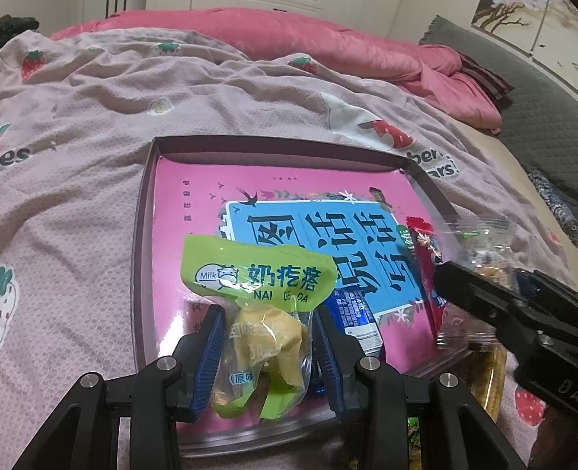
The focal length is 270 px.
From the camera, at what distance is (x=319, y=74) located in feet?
1.473

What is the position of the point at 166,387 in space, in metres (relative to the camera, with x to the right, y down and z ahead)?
(-0.036, 0.045, 0.064)

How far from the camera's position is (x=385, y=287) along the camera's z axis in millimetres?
198

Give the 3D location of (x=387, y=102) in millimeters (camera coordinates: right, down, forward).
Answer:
(196, -260, 453)

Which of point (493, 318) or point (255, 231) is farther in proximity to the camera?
point (255, 231)

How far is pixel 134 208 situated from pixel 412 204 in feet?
0.919

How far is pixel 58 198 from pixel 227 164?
153 mm

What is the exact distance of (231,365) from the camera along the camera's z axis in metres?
0.095

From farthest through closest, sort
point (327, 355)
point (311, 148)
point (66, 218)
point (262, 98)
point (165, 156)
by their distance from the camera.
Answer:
1. point (262, 98)
2. point (311, 148)
3. point (165, 156)
4. point (66, 218)
5. point (327, 355)

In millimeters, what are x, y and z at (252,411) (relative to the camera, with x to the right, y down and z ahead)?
(-17, 91, 116)

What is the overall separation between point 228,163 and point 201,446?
22.0 cm

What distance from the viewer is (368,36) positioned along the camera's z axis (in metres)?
1.090

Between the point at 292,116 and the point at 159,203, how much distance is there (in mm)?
227

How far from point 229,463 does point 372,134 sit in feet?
1.308

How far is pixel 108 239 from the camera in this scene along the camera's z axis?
154 millimetres

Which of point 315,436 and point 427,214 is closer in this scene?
point 315,436

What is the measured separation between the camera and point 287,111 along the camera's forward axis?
33.3 centimetres

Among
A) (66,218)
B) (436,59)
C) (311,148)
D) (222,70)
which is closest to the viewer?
(66,218)

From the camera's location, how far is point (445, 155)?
0.381m

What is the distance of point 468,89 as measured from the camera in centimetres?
103.6

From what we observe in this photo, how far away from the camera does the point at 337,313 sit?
144 millimetres

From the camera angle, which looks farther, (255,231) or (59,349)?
(255,231)

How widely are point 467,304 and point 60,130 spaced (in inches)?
14.00
